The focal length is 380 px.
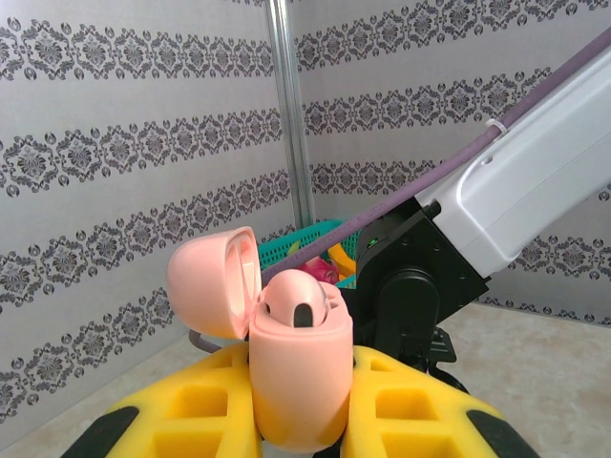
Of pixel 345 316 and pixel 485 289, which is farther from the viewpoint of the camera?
pixel 485 289

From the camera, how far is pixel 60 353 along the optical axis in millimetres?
514

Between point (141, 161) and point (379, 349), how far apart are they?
507mm

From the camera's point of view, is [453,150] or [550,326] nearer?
[550,326]

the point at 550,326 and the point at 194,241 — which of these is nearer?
the point at 194,241

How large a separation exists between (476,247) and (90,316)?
53.7cm

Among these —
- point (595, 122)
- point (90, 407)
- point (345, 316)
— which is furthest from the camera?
point (90, 407)

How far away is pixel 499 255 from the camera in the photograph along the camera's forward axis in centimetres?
20.4

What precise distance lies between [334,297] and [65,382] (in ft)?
1.915

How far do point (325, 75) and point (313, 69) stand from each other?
0.106 ft

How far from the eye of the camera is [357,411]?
6.7cm

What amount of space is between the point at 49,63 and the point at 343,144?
1.735 ft

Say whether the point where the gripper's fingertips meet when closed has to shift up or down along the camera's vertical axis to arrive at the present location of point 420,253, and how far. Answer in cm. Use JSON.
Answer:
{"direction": "up", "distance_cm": 2.2}

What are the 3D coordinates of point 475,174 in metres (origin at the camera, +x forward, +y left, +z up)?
(0.205, -0.097, 0.032)

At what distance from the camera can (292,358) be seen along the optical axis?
65 millimetres

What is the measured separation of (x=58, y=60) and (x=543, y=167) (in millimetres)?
565

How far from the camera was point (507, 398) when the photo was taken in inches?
17.43

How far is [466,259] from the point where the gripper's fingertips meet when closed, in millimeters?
147

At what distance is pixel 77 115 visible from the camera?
20.13 inches

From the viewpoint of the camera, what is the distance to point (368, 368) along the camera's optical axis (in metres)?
0.078

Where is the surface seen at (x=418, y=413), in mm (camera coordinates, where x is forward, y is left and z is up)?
(68, -22, -33)

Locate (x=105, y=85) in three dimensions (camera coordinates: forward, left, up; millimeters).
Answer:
(537, 280, 212)

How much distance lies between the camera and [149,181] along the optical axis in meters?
0.603

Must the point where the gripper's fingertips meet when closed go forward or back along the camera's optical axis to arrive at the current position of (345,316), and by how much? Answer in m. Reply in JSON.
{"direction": "back", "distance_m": 0.021}

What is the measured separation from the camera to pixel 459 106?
25.34 inches

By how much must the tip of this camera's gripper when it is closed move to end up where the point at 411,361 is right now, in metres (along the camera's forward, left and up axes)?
(0.142, -0.070, -0.047)

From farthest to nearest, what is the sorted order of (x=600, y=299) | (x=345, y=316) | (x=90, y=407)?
1. (x=600, y=299)
2. (x=90, y=407)
3. (x=345, y=316)
